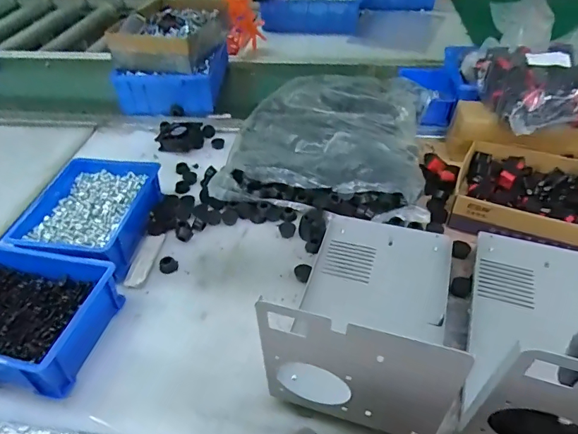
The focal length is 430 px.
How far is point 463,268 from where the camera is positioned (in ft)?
1.867

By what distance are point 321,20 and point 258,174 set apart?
0.797m

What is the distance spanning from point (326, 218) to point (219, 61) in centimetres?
53.7

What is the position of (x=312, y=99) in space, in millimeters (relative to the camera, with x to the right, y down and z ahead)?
(42, -214, 811)

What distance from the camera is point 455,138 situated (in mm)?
739

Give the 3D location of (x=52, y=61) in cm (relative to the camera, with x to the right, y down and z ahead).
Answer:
(-63.3, -41.3, 116.2)

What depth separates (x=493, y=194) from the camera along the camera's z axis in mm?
641

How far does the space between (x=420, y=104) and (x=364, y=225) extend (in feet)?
1.018

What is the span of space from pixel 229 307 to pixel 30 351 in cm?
22.2

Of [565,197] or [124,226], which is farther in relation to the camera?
[565,197]

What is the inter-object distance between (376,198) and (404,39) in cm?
77.8

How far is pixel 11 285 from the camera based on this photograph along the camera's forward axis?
520 mm

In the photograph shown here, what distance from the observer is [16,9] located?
5.669 feet

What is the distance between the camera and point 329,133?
73.2 cm

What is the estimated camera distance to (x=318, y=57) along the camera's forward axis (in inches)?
45.72

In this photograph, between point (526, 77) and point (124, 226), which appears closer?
point (124, 226)

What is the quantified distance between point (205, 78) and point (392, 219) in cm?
49.9

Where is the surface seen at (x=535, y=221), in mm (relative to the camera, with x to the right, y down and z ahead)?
(316, 7, 572)

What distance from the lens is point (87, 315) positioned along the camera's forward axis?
456 mm

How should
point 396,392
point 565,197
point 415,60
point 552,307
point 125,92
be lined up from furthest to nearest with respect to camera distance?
point 415,60 → point 125,92 → point 565,197 → point 552,307 → point 396,392

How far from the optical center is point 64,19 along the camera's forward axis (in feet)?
5.806

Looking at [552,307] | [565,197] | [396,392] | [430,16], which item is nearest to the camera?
[396,392]

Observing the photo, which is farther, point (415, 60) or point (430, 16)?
point (430, 16)
